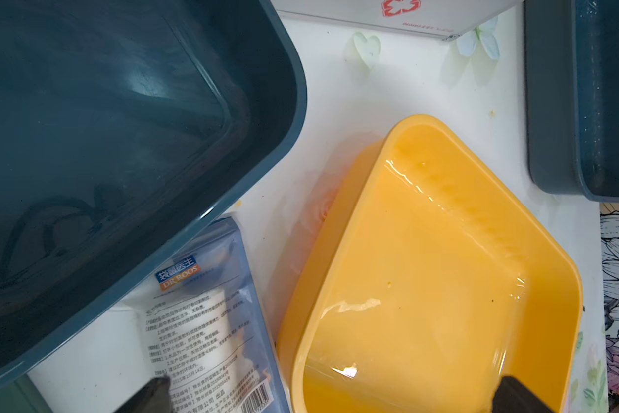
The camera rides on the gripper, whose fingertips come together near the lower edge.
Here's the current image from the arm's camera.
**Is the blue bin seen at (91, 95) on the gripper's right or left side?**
left

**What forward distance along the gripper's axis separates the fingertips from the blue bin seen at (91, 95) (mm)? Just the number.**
161

